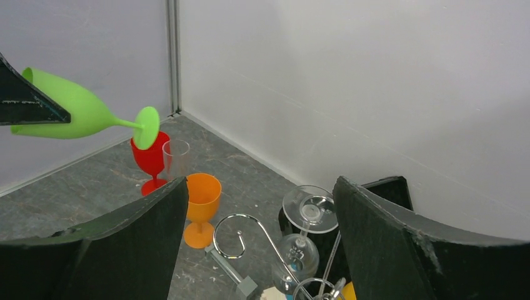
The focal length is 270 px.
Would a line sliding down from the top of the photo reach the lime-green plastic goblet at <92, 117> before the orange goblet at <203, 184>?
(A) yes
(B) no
A
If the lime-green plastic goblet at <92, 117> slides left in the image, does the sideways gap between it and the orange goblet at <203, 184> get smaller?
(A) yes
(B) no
B
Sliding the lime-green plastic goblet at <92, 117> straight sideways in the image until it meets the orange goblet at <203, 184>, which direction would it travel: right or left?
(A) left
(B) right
B
